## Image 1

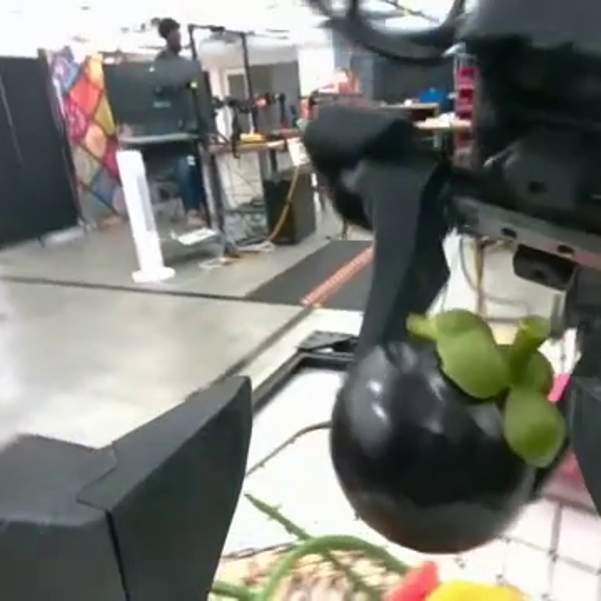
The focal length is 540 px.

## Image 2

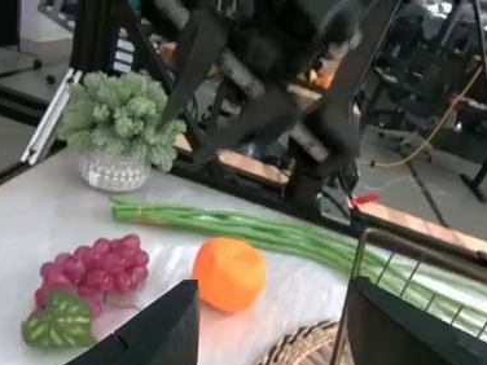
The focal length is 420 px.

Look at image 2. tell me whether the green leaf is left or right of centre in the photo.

left

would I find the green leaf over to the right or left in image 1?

right

